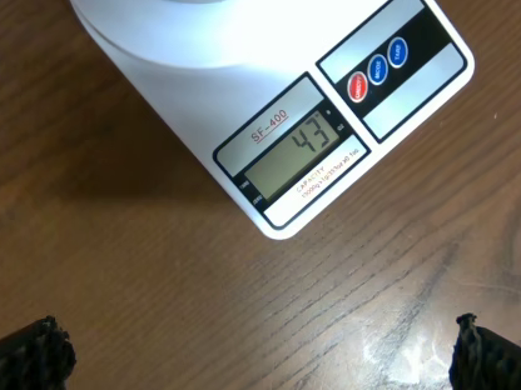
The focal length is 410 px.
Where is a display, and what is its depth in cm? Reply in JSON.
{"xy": [309, 140], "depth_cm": 21.7}
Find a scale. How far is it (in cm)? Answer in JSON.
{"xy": [293, 71], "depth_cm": 21.3}
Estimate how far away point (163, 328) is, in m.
0.233
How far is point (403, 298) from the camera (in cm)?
23.7
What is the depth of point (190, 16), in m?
0.191
